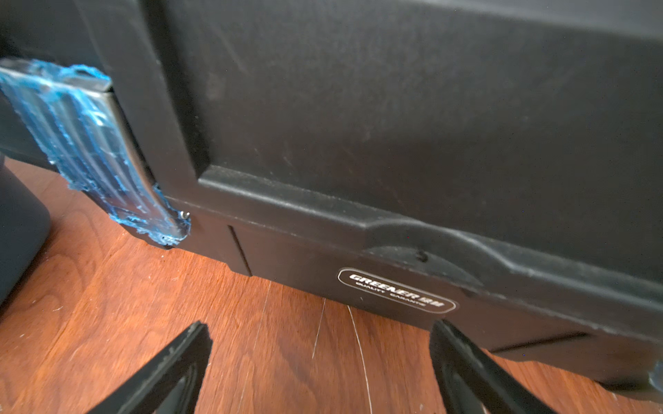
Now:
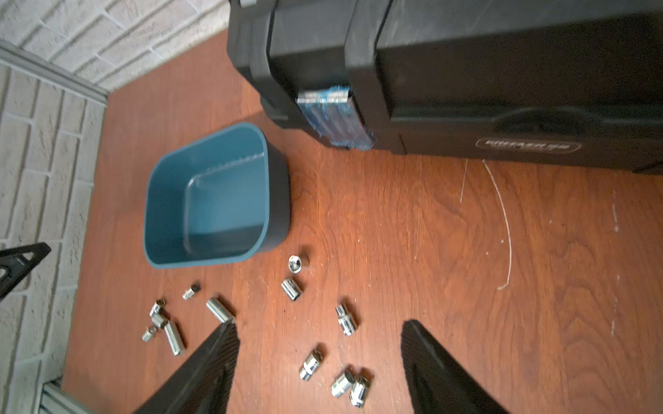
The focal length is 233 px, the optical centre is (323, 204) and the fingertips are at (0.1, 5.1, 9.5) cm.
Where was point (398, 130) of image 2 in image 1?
[223, 214]
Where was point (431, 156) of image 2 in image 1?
[284, 285]
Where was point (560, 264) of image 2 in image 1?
out of view
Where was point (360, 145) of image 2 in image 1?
[160, 232]
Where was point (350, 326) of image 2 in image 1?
out of view
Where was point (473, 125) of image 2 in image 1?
[333, 227]
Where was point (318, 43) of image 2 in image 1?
out of view
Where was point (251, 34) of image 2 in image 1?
out of view
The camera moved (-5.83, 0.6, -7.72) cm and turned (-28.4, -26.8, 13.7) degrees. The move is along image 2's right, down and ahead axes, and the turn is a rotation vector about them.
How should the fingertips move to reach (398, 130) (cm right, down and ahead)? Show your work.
In image 1: (223, 214)
Lens distortion: small
Corrected for the turn = (223, 214) rotated by (28.4, 26.8, -13.7) degrees = (326, 105)
Shift in x = 326 - 398 = -72 px
Pixels from centre = 326 - 323 = 3 px
Depth = (focal length * move right - pixels from centre * move ahead) / shift = (233 * (-5.83) - 3 * (-7.72)) / (-72) = (-1358.39 - (-23.16)) / (-72) = -1335.23 / (-72) = 18.5 cm
Right of the camera ≈ 6.0 cm
Down from the camera ≈ -5.6 cm
From the fingertips = (right, down, depth) - fingertips = (6.0, -5.6, 18.5) - (0.1, 5.1, 9.5) = (5.9, -10.7, 9.0) cm
Would the fingertips close on that exact spot? no
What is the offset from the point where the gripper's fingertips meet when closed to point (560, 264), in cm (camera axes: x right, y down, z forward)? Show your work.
In image 1: out of view, so can't triangulate
Depth by eye ≈ 19.7 cm
Right of the camera ≈ 20.2 cm
Down from the camera ≈ 4.7 cm
From the fingertips = (right, down, depth) - fingertips = (20.2, 4.7, 19.7) - (0.1, 5.1, 9.5) = (20.1, -0.4, 10.2) cm
Would the fingertips close on that exact spot? no
